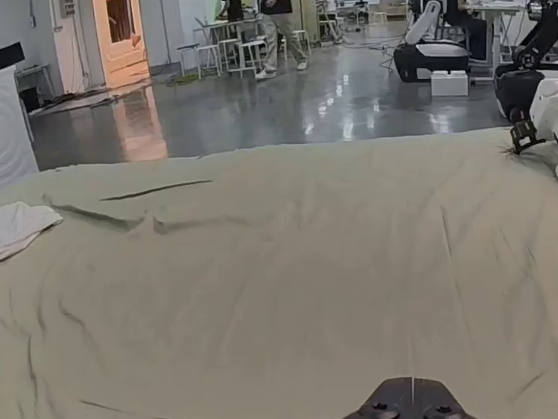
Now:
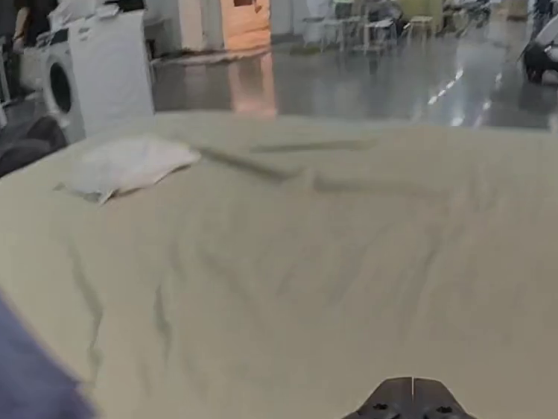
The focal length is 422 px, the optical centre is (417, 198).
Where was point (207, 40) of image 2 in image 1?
[88, 81]
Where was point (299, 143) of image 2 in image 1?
[150, 187]
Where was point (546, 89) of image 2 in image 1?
[420, 86]
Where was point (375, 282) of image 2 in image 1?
[196, 313]
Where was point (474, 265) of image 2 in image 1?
[283, 284]
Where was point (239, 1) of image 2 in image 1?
[116, 36]
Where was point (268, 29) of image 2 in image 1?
[146, 61]
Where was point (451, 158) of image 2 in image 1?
[283, 181]
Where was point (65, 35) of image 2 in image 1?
out of view
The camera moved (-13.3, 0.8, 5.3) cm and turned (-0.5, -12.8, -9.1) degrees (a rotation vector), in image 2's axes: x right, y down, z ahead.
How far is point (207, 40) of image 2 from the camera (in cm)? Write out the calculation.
In image 1: (88, 81)
Lens distortion: too large to triangulate
Depth by eye ≈ 667.4 cm
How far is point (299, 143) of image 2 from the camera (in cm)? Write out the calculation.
In image 1: (150, 187)
Lens distortion: too large to triangulate
Depth by eye ≈ 87.4 cm
